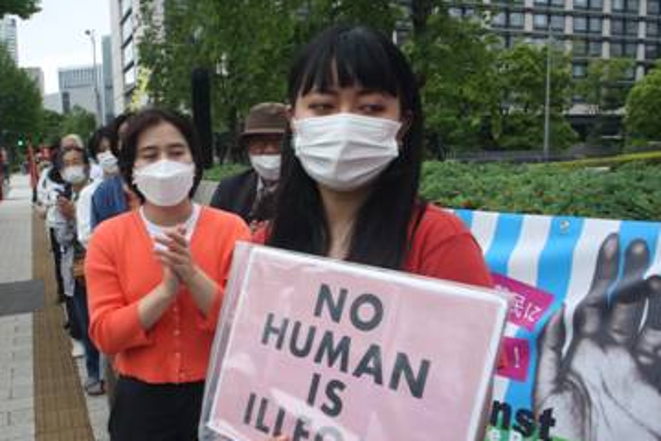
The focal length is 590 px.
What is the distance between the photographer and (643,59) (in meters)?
86.8

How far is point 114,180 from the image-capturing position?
376cm

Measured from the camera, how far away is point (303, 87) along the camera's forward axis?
4.71 feet

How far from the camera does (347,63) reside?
137 cm

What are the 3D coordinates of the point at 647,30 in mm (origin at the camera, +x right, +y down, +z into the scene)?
(40662, -24691, 86418)

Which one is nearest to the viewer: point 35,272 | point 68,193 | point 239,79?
point 68,193

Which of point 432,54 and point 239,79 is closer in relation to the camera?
point 432,54

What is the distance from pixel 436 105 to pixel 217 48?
16.0 feet

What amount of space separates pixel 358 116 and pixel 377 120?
0.04 meters

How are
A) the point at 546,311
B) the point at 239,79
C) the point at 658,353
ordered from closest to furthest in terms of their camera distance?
the point at 658,353 < the point at 546,311 < the point at 239,79

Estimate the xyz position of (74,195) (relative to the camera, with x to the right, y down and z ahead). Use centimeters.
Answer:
(-271, -27, 588)

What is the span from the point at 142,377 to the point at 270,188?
1895 mm

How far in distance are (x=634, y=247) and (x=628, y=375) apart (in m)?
0.54

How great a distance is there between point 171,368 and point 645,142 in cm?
5575

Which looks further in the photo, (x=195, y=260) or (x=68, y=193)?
(x=68, y=193)

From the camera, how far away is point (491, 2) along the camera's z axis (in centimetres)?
1210

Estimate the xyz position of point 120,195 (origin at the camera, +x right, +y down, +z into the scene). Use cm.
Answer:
(-138, -16, 370)

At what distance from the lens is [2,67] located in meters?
49.2

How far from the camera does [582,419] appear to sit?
9.01 feet

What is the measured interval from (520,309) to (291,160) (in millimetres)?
1979

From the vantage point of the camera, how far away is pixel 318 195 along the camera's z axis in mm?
1563

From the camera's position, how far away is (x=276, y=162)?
3630 millimetres

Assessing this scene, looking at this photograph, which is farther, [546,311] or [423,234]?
[546,311]
